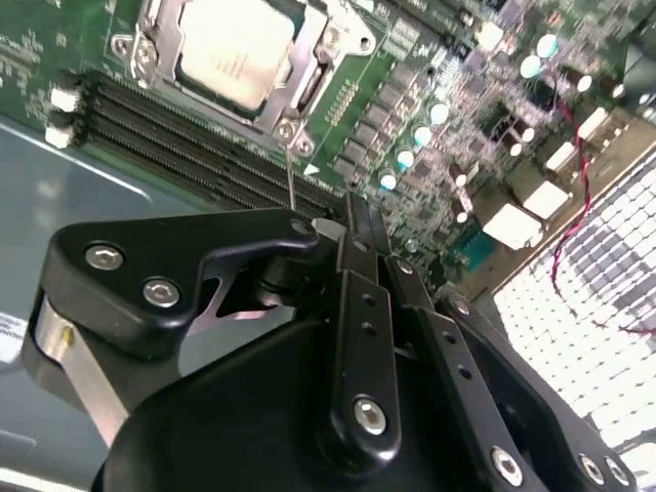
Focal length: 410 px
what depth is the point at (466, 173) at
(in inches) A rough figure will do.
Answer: 8 in
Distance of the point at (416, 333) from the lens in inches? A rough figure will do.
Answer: 4 in
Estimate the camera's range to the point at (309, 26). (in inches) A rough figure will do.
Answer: 7 in
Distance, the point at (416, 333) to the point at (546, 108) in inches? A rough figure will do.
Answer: 5 in
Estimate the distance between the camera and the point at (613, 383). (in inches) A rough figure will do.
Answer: 5 in
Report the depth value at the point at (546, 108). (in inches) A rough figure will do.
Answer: 7 in
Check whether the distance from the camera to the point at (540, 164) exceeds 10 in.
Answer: No
